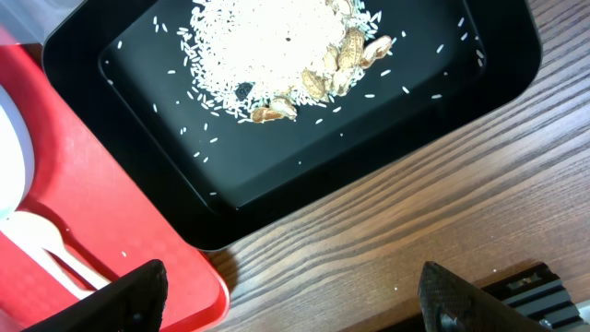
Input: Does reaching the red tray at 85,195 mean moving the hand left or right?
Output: Going by the photo, left.
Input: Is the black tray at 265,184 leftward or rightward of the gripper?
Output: Left, no doubt.
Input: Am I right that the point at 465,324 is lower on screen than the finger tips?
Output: Yes.
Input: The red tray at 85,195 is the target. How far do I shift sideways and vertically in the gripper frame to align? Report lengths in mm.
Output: You'd move 195 millimetres left and 70 millimetres down.
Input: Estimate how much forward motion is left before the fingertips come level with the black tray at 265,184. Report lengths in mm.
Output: Roughly 154 millimetres ahead of the tips.
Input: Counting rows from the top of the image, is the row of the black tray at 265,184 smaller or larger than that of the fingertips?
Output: The row number is smaller for the black tray at 265,184.
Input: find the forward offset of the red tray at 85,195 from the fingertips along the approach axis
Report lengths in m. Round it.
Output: Looks like 0.17 metres.
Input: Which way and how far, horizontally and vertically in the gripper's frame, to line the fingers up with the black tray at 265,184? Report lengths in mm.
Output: Shift 24 millimetres left and 50 millimetres down.
